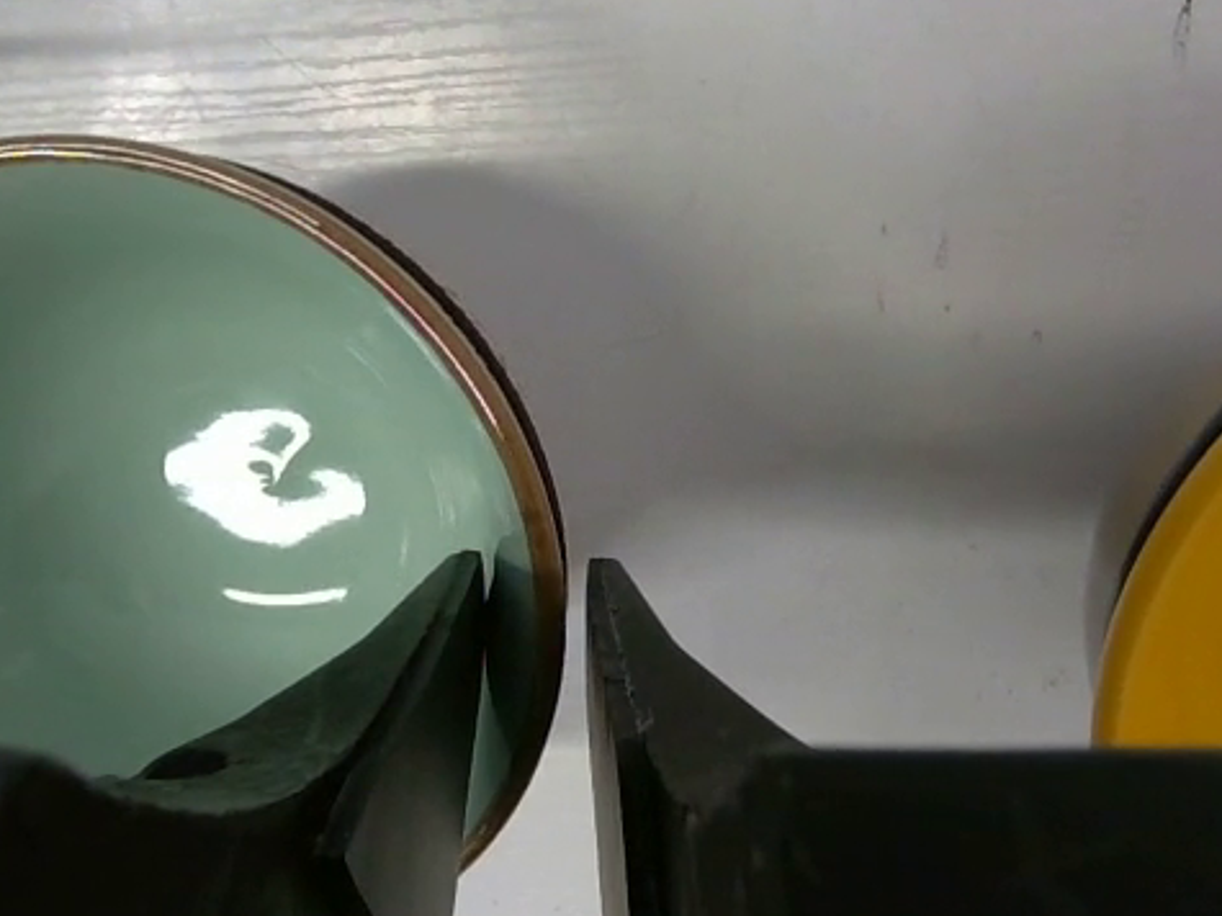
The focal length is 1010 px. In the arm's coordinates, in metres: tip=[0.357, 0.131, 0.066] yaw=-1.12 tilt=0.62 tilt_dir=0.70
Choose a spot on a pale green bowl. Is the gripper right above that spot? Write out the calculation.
Pale green bowl: pixel (104, 433)
Going straight down, the gripper lands at: (531, 580)
Error right in the image ≈ -0.069 m
Error up in the image ≈ 0.019 m
Image right, in the arm's axes = (cos(yaw), sin(yaw)) = (cos(-1.12), sin(-1.12)) = (0.436, -0.900)
Image up, in the arm's axes = (-sin(yaw), cos(yaw)) = (0.900, 0.436)
Move = error right × image right + error up × image up = -0.069 × (0.436, -0.900) + 0.019 × (0.900, 0.436) = (-0.013, 0.070) m
New position = tip + move = (0.357, 0.131) + (-0.013, 0.070) = (0.344, 0.201) m
Length of the move = √((-0.013)² + 0.070²) = 0.071 m
Lined up (within 0.02 m)? 0.071 ≥ 0.02, so no
